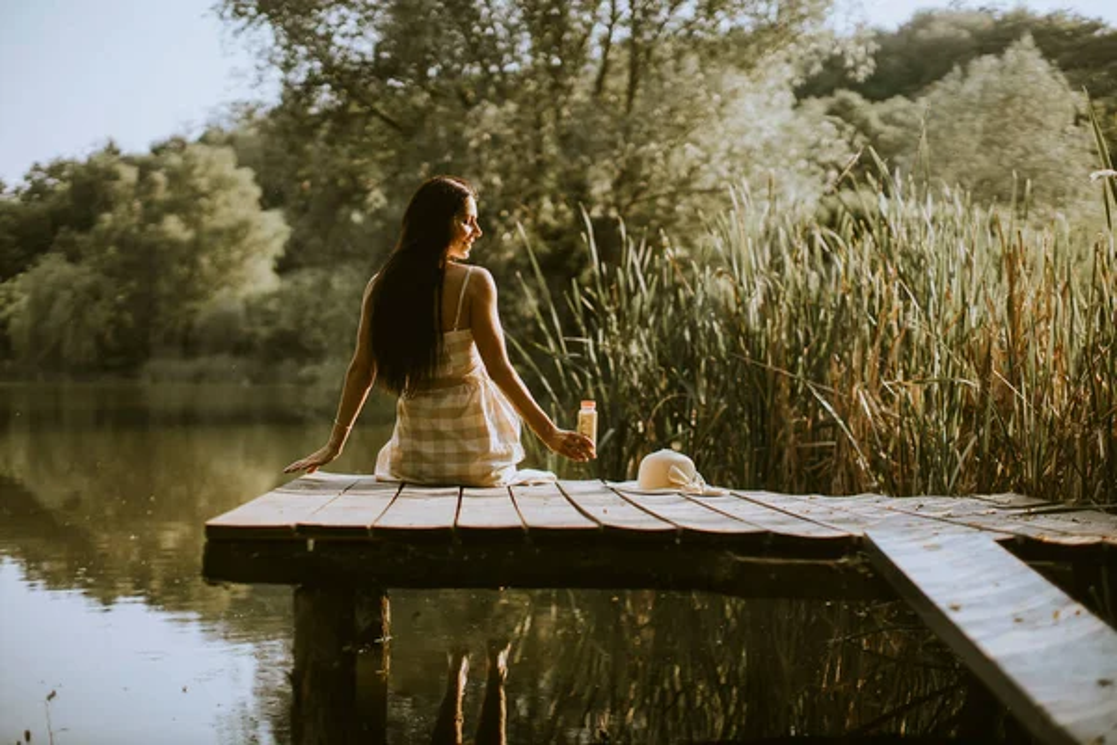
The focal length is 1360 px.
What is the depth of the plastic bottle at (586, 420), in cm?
353.5
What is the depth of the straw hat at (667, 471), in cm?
324.6
